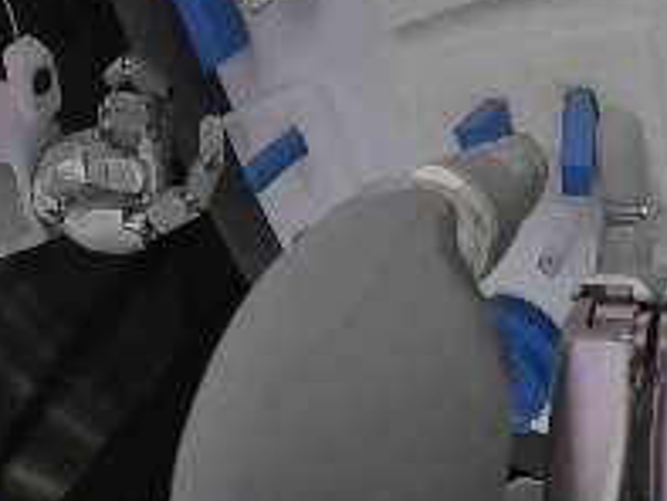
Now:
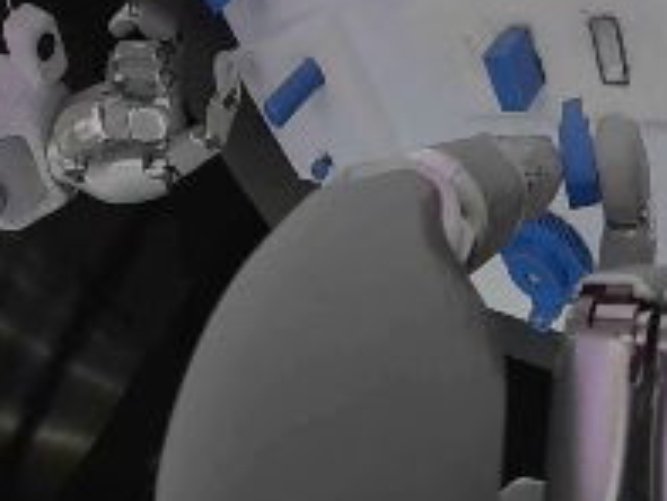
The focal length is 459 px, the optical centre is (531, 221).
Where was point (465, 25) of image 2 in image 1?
[443, 97]
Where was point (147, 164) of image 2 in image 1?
[126, 216]
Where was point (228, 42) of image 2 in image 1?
[220, 105]
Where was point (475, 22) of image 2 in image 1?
[453, 94]
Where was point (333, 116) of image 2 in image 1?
[315, 188]
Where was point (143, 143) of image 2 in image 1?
[123, 194]
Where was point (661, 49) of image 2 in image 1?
[641, 122]
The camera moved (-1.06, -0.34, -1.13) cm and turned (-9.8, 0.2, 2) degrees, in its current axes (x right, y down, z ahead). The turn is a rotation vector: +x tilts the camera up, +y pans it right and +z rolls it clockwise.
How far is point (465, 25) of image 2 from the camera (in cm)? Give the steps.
Match in image 1: (443, 97)
Lens distortion: too large to triangulate
Depth by eye ≈ 18.0 cm
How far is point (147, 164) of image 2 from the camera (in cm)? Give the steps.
Match in image 1: (126, 216)
Lens distortion: too large to triangulate
Depth by eye ≈ 23.0 cm
